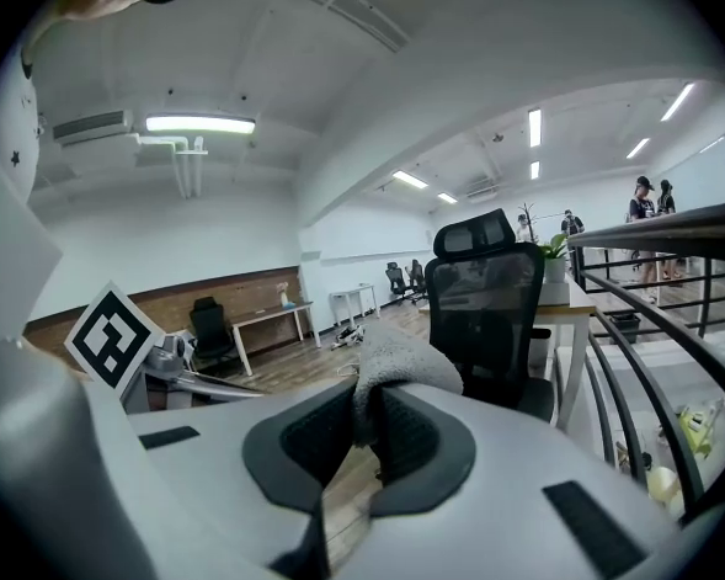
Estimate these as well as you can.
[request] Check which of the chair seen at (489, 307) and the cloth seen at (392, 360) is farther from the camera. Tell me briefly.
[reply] The chair lies farther out.
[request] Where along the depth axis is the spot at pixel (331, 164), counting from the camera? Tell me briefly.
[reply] 7.7 feet, roughly.
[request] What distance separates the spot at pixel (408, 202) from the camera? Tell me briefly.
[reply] That's 18.7 feet.
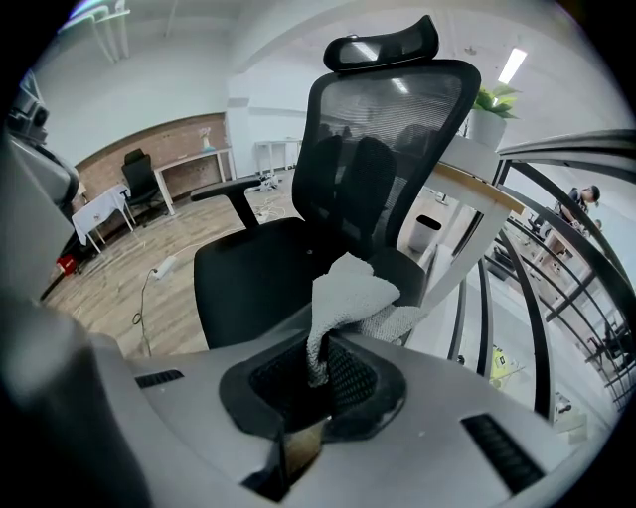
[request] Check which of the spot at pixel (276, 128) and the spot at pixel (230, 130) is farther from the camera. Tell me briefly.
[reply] The spot at pixel (276, 128) lies farther out.
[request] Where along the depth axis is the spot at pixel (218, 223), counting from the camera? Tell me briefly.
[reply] 4.7 feet, roughly.
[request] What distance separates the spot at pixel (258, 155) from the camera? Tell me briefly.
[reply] That's 9.0 feet.
